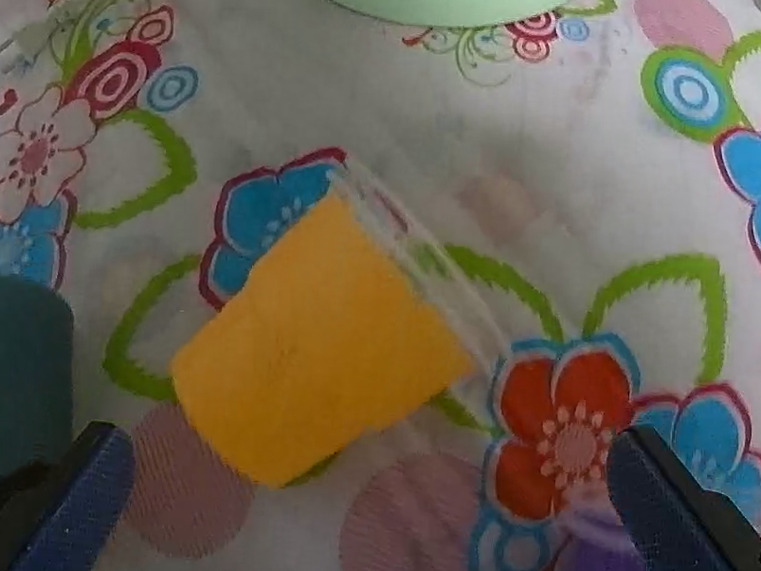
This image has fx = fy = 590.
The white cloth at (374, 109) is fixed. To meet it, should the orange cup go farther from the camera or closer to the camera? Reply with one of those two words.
farther
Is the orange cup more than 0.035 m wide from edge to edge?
yes
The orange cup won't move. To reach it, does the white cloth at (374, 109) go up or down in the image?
down
